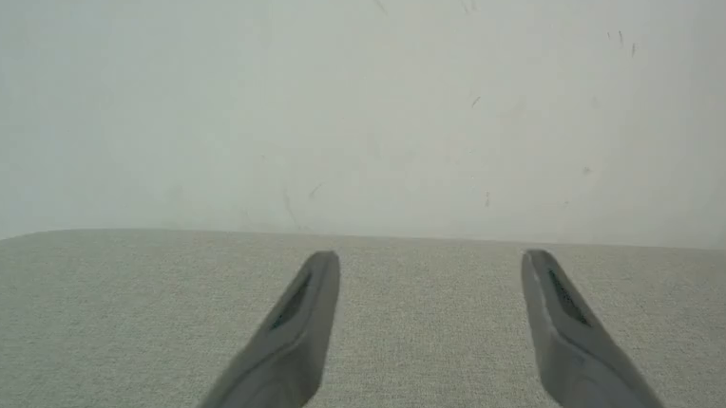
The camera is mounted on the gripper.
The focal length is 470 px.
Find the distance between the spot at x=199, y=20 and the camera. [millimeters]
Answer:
~553 millimeters
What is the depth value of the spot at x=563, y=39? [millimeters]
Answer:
~498 millimeters
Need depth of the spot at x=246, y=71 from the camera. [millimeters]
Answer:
~571 millimeters
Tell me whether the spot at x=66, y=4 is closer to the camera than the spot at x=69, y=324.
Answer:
No
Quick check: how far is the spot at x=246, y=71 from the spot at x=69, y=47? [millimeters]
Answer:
~204 millimeters
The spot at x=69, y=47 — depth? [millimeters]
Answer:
~590 millimeters
